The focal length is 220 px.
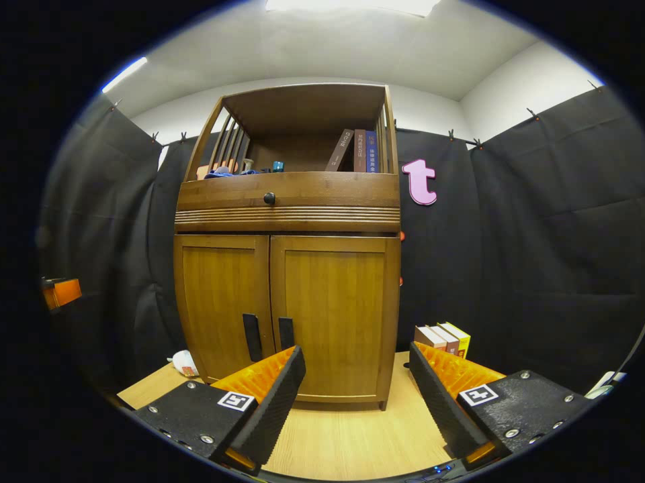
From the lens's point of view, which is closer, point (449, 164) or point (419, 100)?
point (449, 164)

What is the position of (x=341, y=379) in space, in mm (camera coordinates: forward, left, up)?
(458, -36, -412)

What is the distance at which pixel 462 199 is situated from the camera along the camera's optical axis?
41.03 inches

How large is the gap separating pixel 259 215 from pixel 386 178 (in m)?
0.31

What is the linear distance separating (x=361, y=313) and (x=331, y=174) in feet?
1.22

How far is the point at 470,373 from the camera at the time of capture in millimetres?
76

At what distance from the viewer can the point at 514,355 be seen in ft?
2.00

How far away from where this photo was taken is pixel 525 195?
2.298 feet

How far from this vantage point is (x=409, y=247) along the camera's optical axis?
104.5cm

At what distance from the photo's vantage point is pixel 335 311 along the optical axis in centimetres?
46.0

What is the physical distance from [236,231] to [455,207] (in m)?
1.12

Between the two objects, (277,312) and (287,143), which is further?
(287,143)

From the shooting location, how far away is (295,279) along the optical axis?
1.537ft

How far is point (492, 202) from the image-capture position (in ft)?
3.14

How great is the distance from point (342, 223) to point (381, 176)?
16.2 centimetres

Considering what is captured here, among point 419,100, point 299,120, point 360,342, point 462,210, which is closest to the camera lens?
point 360,342

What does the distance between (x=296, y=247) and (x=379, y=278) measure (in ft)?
0.65

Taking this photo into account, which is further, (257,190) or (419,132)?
(419,132)

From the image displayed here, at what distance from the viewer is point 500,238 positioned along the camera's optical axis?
88.2cm

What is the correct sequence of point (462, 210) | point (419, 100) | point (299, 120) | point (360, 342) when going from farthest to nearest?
point (419, 100) → point (462, 210) → point (299, 120) → point (360, 342)

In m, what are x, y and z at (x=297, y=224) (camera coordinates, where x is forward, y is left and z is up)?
(0.467, 0.056, 0.042)

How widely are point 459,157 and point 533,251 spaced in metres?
0.81

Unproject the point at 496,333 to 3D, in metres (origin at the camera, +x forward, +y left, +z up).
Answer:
(0.788, -0.936, -0.580)
